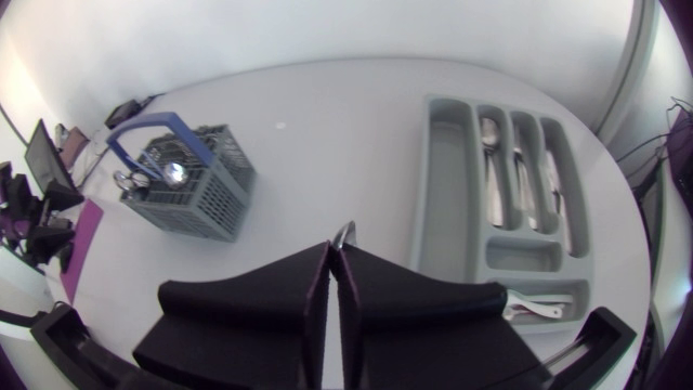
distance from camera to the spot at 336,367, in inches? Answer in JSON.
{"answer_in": 9.3}
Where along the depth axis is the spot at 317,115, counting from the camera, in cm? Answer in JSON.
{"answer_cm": 49.4}
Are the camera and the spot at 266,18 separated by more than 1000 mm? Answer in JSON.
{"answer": false}
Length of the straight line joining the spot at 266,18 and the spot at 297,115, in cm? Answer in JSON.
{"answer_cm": 32.9}
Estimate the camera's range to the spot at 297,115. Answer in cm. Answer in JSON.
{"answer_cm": 50.8}
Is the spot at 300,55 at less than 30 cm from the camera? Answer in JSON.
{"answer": false}
